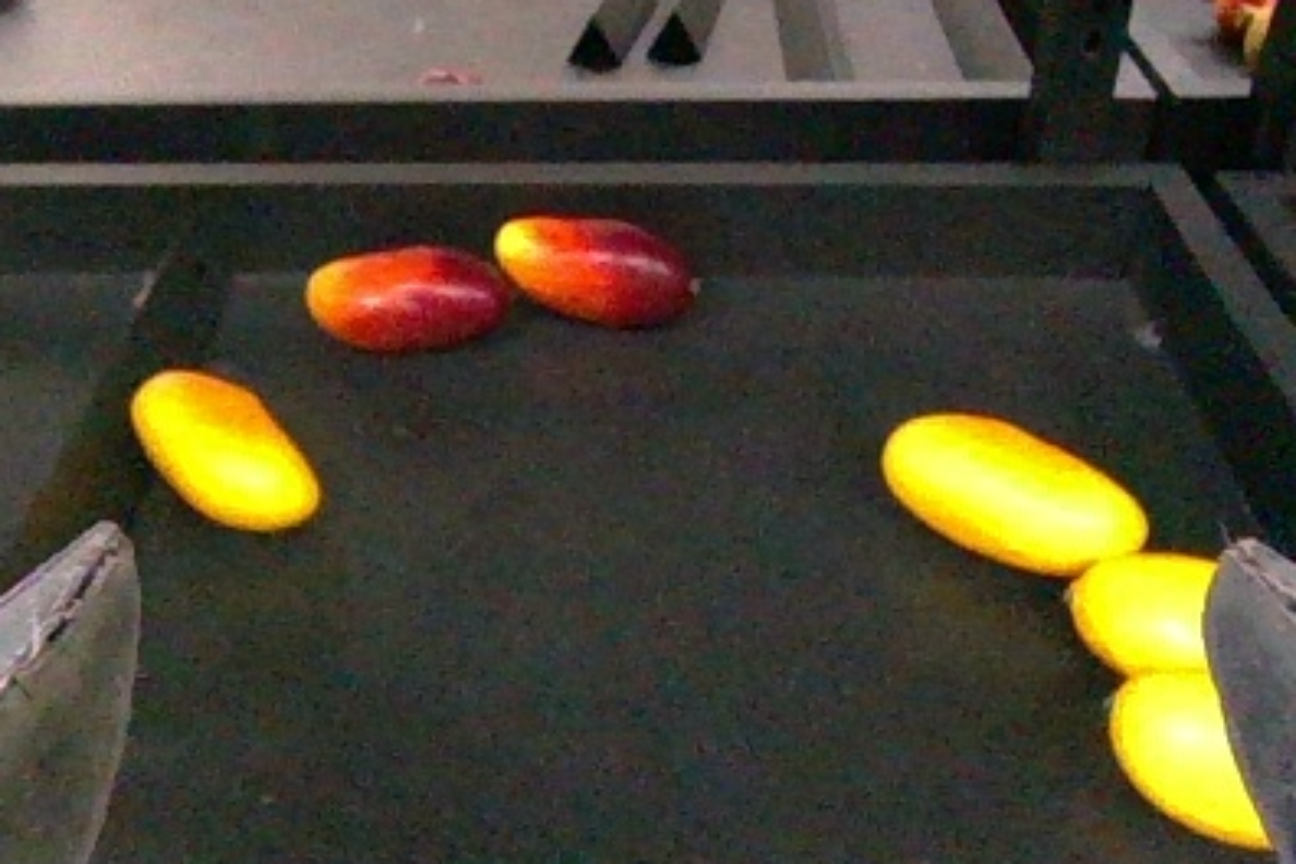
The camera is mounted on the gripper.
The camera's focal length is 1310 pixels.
Along whichever side is longest, how long is the yellow mango at pixel (1009, 495)? Measure in centimeters.
Answer: 11.7 cm
Ignore everything else; how wide is the yellow mango at pixel (1009, 495)? Measure in centimeters.
Answer: 6.2 cm
How far off is the small roundish yellow lemon at pixel (1170, 734) from whoever took this picture? Measure in centimeters.
Answer: 50.5 cm
